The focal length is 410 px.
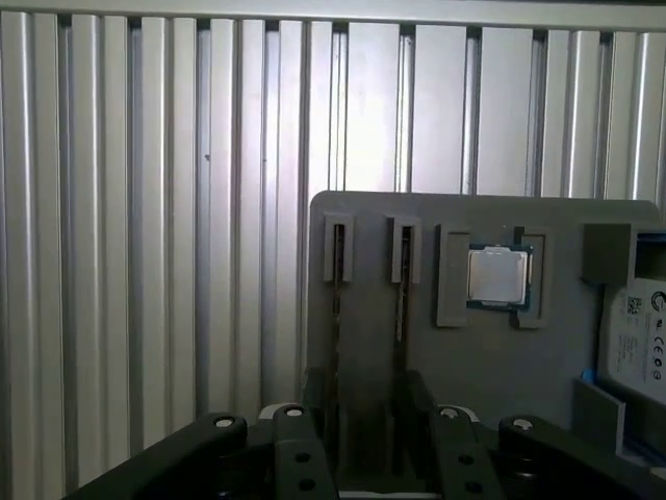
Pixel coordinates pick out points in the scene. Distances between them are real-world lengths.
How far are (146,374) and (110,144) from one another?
0.456 ft

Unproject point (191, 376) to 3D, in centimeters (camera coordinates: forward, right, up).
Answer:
(24.9, -8.6, -7.4)

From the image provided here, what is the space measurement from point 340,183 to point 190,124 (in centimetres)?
9.5

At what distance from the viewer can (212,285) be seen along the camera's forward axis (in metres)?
0.246

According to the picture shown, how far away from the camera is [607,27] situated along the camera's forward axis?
239 millimetres

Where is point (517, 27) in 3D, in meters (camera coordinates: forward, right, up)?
(0.239, 0.108, 0.133)

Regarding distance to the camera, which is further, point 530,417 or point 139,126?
point 139,126

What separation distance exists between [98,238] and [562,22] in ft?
0.991

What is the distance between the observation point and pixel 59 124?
239 mm

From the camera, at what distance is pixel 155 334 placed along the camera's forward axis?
0.247 meters

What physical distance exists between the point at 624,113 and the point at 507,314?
139 mm

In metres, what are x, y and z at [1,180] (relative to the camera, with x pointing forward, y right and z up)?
(0.240, -0.196, 0.044)

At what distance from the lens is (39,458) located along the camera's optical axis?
0.823 ft

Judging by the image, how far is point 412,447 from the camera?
0.398 ft

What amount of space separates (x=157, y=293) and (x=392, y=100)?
0.592ft

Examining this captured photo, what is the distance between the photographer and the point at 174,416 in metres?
0.250

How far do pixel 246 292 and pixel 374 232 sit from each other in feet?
0.275

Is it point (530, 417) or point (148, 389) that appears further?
point (148, 389)

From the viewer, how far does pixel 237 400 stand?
250 millimetres

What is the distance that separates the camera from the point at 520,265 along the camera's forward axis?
9.00 inches

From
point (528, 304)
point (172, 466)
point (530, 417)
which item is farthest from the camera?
point (528, 304)

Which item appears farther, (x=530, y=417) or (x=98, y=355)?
(x=98, y=355)

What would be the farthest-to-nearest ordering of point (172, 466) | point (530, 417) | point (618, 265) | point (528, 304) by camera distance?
point (528, 304) > point (618, 265) > point (530, 417) > point (172, 466)
